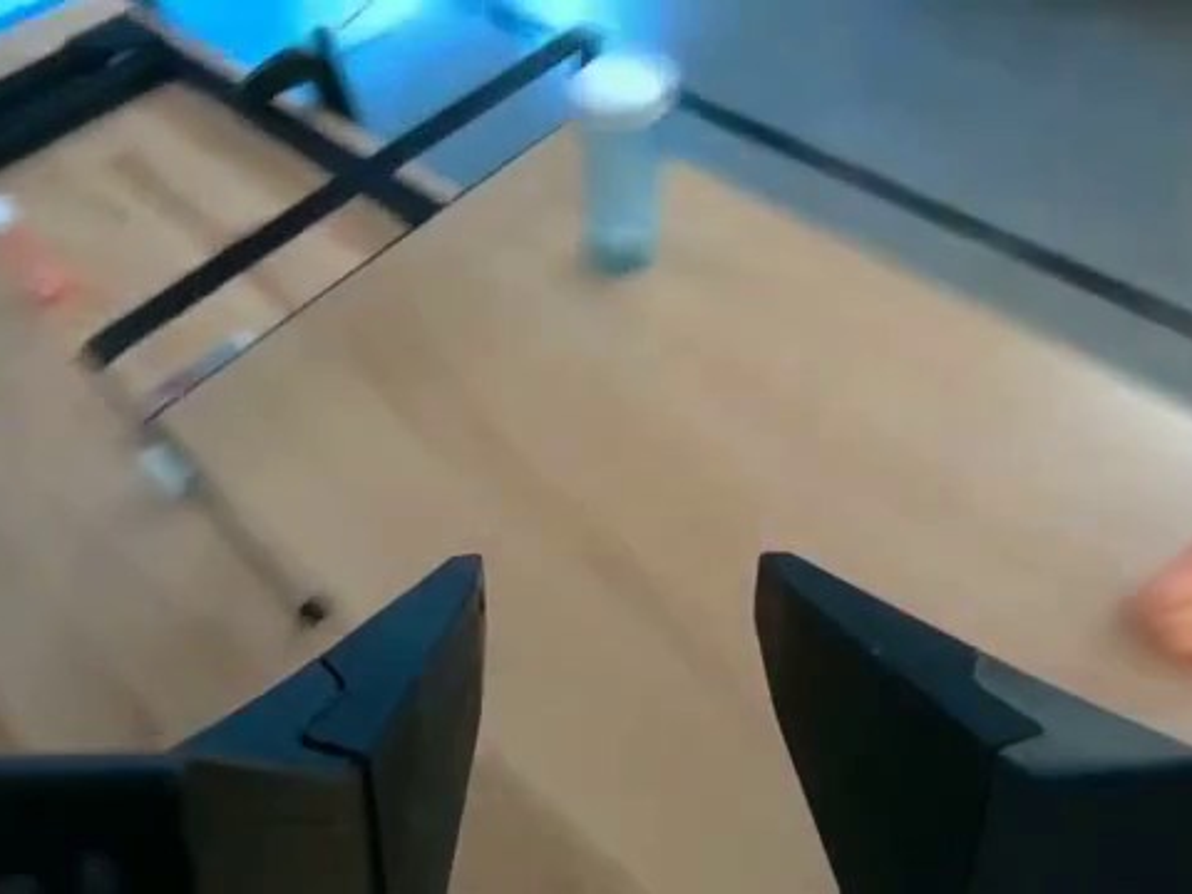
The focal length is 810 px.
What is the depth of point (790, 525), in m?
0.21
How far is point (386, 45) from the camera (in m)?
2.24
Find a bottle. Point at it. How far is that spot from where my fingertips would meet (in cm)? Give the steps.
Where the fingertips would meet: pixel (637, 585), depth ≈ 10.9 cm
Bottle: pixel (627, 85), depth ≈ 21.8 cm
Forward = object depth - fingertip depth = 21.8 - 10.9 = 10.9 cm
Right of the fingertips ≈ 0.8 cm
Down from the fingertips ≈ -11.7 cm
Straight-line distance = √(forward² + right² + down²) = √(10.9² + 0.8² + (-11.7)²) = 16.0 cm
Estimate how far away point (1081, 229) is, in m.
1.69
